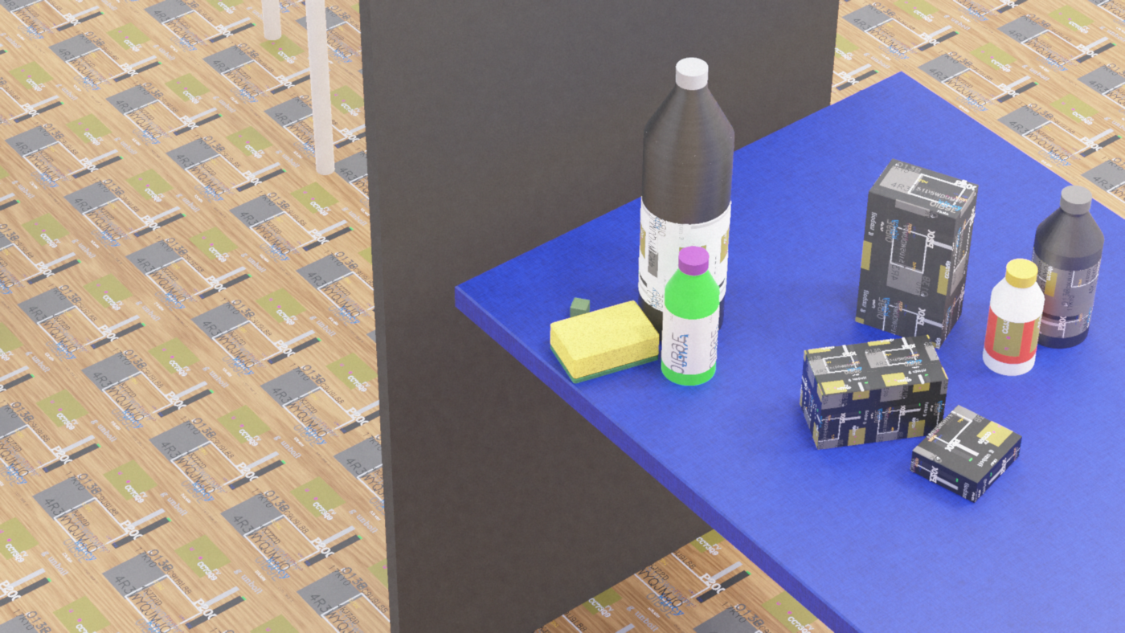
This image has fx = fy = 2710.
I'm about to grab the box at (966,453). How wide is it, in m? about 0.08 m
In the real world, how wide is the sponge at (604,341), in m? about 0.07 m
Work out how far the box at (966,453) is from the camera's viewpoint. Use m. about 2.58 m
